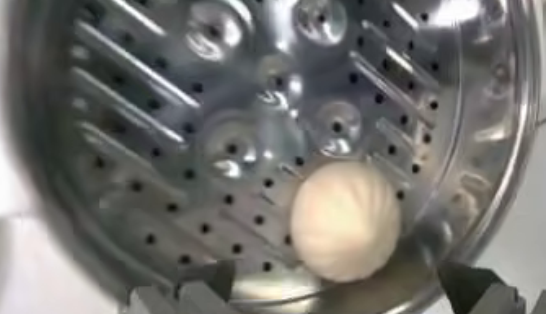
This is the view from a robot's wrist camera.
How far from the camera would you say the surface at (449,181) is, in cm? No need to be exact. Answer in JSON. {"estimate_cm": 37}
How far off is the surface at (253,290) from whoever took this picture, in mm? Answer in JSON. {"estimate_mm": 347}
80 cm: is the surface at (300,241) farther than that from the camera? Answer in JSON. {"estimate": false}
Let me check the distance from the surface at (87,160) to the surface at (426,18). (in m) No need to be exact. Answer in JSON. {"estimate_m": 0.25}
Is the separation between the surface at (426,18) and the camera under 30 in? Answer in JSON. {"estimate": true}
